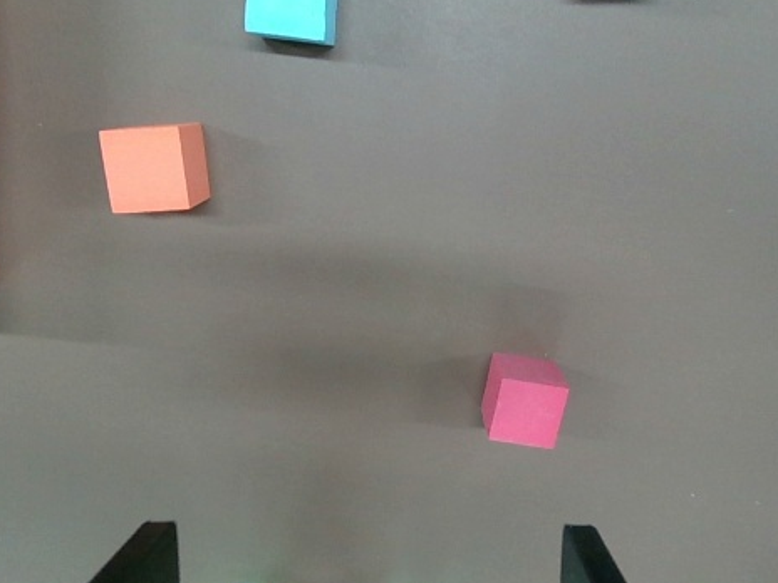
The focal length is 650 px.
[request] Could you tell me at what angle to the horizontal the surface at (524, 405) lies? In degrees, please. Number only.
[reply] 1
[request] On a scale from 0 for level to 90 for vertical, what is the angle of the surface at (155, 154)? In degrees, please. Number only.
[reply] 5
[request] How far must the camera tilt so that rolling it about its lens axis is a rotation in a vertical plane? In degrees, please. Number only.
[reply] 73
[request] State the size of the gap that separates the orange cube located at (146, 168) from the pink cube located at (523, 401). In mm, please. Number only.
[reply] 274
